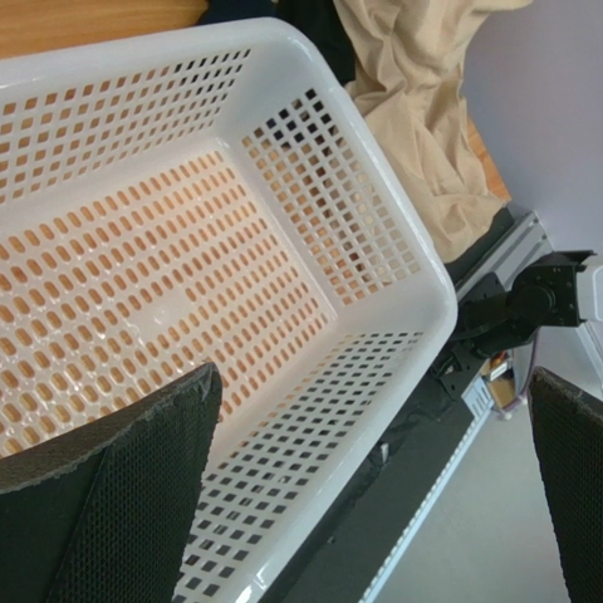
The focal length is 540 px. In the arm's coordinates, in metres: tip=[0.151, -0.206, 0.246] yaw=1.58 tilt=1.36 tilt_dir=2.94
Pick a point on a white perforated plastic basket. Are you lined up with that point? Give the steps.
White perforated plastic basket: at (124, 216)
Going straight down, the gripper lands at: (83, 452)
Error right in the picture ≈ -0.006 m, ignoring height (the point only appears right of the landing spot because of the viewpoint)
Error up in the picture ≈ 0.156 m
Picture right, in the arm's axes = (cos(yaw), sin(yaw)) = (cos(1.58), sin(1.58)) = (-0.009, 1.000)
Picture up, in the arm's axes = (-sin(yaw), cos(yaw)) = (-1.000, -0.009)
Move = error right · picture right + error up · picture up = -0.006 · (-0.009, 1.000) + 0.156 · (-1.000, -0.009) = (-0.156, -0.007) m
Target = tip + move = (0.151, -0.206) + (-0.156, -0.007) = (-0.005, -0.213) m
Distance to move = √((-0.156)² + (-0.007)²) = 0.156 m
Lined up (within 0.02 m)? 0.156 ≥ 0.02, so no
